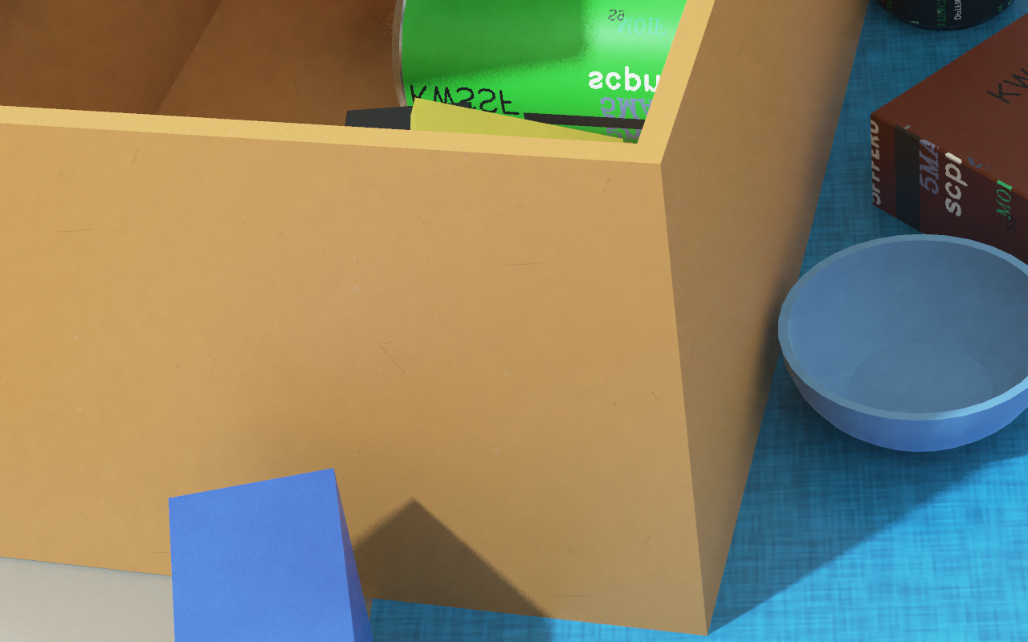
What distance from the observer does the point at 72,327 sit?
0.683 meters

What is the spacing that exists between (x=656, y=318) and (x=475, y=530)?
10.5 cm

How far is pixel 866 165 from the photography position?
33.72 inches

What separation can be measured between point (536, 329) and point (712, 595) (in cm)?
11.4

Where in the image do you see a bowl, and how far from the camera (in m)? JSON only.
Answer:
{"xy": [911, 340], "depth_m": 0.780}

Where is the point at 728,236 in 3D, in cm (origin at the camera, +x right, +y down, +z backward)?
(5.9, -2.4, -68.6)

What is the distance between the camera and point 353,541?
71.5cm

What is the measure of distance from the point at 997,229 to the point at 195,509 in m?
0.283

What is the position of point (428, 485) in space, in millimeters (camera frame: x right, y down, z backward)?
(-24, 46, -690)

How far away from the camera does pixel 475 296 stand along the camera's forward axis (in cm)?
63.7

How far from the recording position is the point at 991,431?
72.7 centimetres

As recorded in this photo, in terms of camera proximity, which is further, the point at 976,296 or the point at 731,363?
the point at 976,296

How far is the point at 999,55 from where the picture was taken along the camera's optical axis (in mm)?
828

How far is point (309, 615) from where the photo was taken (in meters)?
0.630

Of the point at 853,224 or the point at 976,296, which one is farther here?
the point at 853,224

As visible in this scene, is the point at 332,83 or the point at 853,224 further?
the point at 332,83

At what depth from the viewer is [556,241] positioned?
617mm

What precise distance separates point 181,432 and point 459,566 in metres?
0.088
